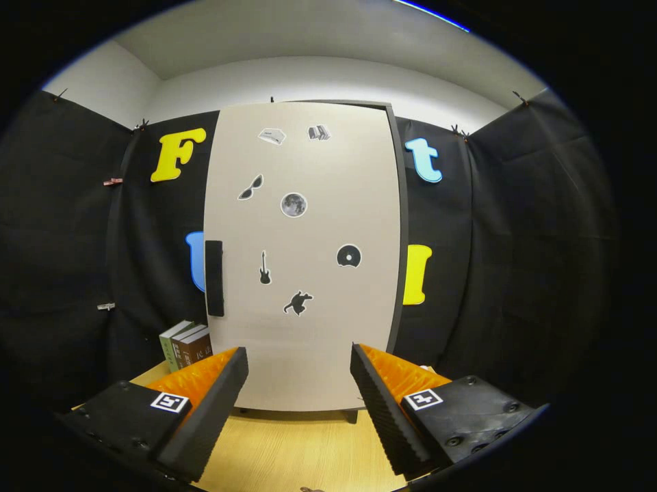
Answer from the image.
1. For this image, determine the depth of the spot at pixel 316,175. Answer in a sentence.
The spot at pixel 316,175 appears at a camera distance of 385 mm.
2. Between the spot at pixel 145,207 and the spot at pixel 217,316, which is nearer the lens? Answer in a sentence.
Comparing how far the spot at pixel 217,316 and the spot at pixel 145,207 are from the camera, the nearer is the spot at pixel 217,316.
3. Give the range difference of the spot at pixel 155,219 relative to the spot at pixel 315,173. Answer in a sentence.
Relative to the camera, the spot at pixel 155,219 is deeper than the spot at pixel 315,173 by 392 mm.
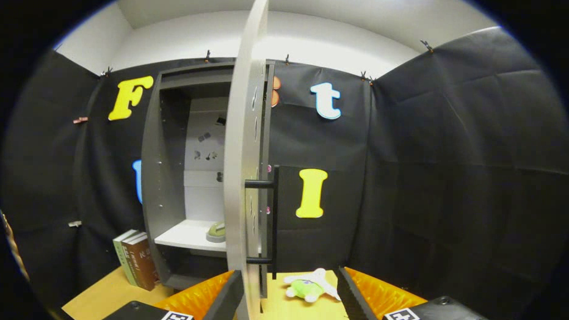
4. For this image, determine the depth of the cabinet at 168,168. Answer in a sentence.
The cabinet at 168,168 appears at a camera distance of 649 mm.
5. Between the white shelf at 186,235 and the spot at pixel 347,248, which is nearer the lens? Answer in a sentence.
Comparing how far the spot at pixel 347,248 and the white shelf at 186,235 are from the camera, the nearer is the white shelf at 186,235.
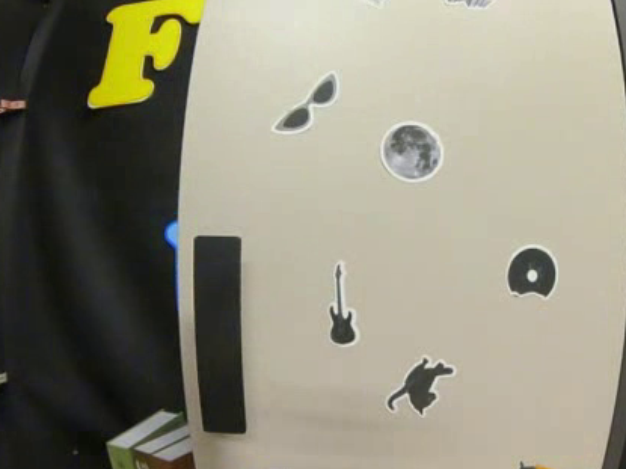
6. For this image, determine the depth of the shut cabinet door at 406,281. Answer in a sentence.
The shut cabinet door at 406,281 appears at a camera distance of 341 mm.
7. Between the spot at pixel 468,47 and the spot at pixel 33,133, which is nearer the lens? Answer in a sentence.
Comparing how far the spot at pixel 33,133 and the spot at pixel 468,47 are from the camera, the nearer is the spot at pixel 468,47.
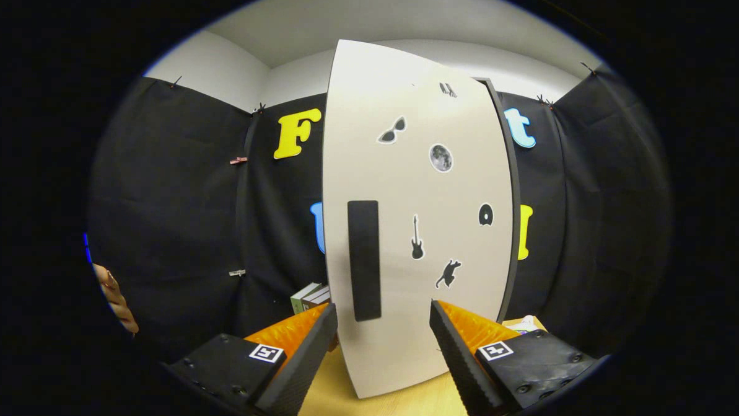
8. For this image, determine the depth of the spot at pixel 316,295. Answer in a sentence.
The spot at pixel 316,295 appears at a camera distance of 616 mm.
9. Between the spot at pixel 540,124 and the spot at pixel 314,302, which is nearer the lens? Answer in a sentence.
Comparing how far the spot at pixel 314,302 and the spot at pixel 540,124 are from the camera, the nearer is the spot at pixel 314,302.
